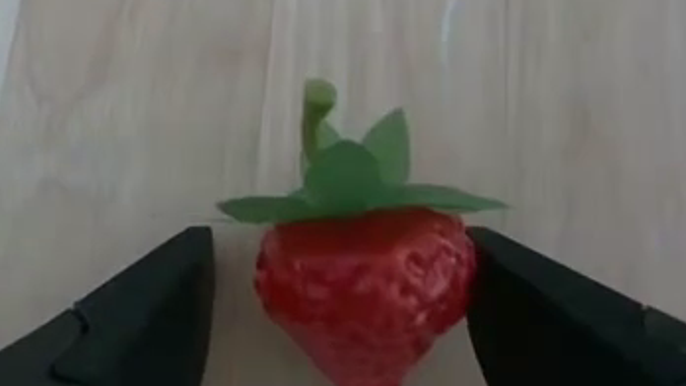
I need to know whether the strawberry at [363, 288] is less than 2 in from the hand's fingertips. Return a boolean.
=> True
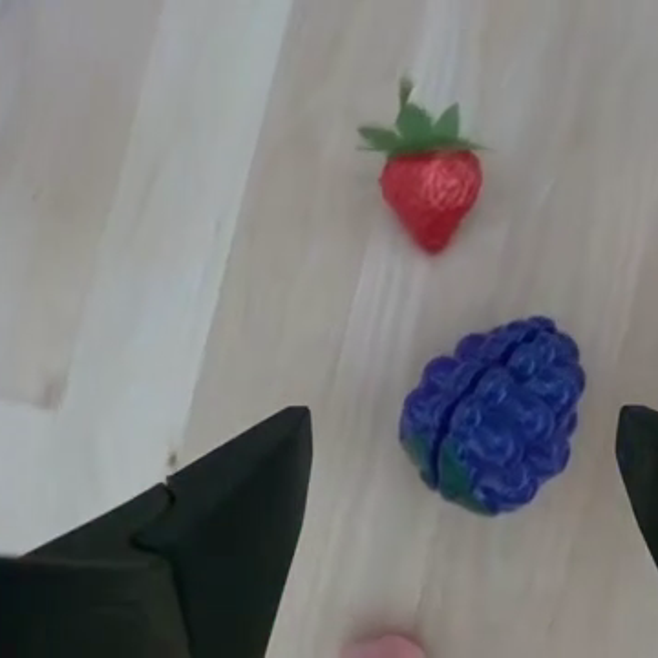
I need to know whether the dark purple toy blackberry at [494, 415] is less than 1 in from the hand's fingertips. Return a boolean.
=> False
